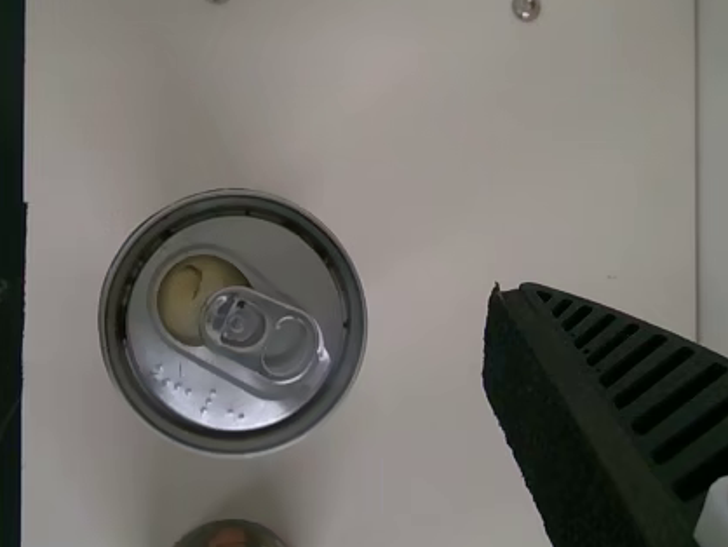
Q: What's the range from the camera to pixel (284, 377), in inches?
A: 5.6 inches
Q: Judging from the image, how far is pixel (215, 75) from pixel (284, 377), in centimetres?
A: 18.5 centimetres
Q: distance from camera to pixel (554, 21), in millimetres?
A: 320 millimetres
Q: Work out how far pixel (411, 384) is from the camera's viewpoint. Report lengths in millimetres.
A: 303 millimetres
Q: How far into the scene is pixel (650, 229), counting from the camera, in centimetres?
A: 32.9 centimetres
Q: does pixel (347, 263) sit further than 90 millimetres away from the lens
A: yes
